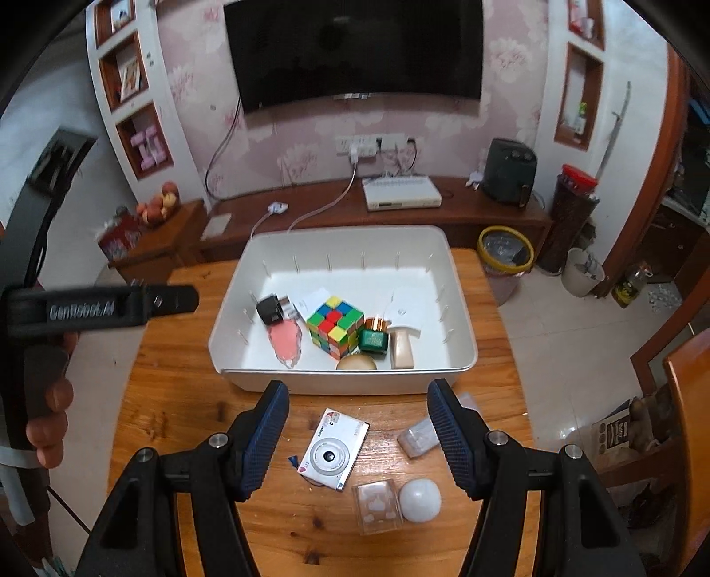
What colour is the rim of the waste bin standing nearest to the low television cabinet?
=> The rim of that waste bin is yellow.
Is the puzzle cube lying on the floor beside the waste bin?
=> No, it is inside the white container.
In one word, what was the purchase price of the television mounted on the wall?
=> Unknown
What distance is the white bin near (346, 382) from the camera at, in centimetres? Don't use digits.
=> twenty-nine centimetres
